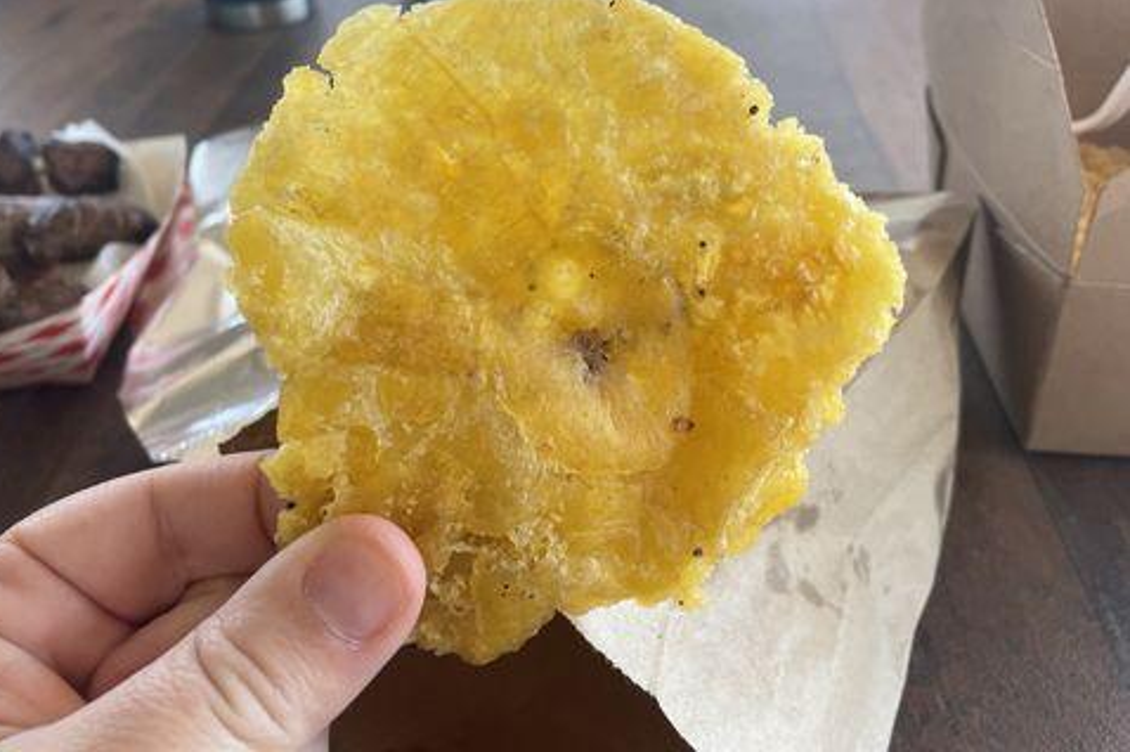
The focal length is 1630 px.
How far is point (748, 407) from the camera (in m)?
0.301
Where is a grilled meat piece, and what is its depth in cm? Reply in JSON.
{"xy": [83, 228], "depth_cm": 49.1}
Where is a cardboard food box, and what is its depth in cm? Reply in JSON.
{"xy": [1034, 166], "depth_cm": 40.8}
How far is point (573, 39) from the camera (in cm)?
29.9
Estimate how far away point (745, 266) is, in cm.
30.0
